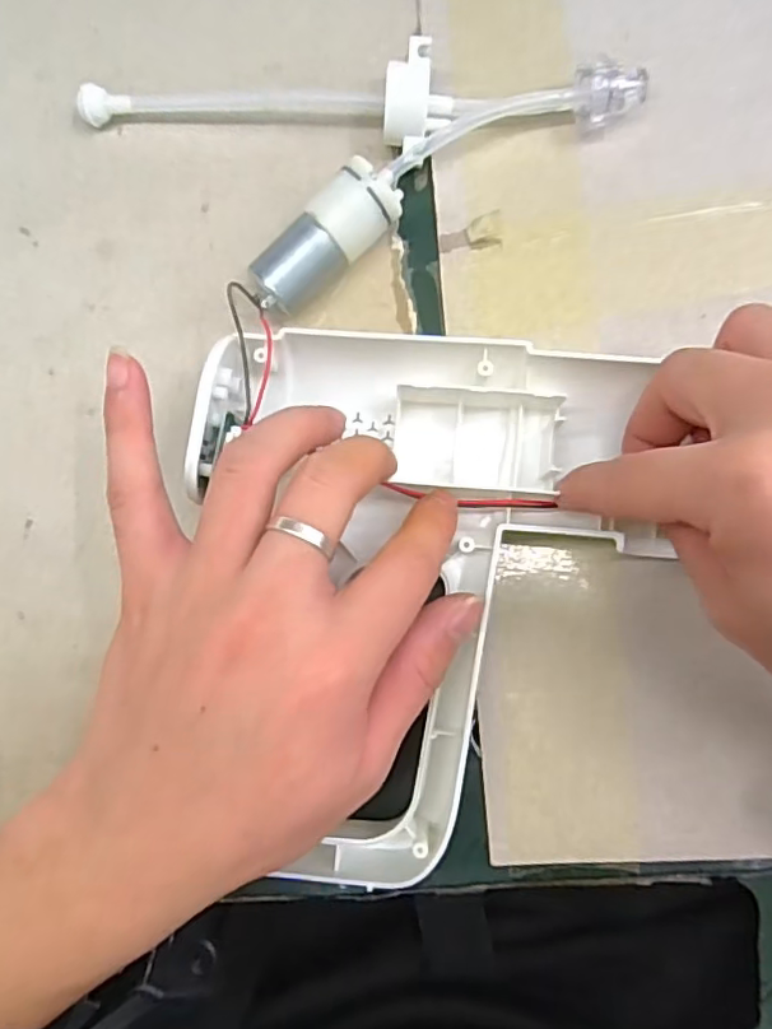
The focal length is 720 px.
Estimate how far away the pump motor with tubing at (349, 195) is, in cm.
27.0
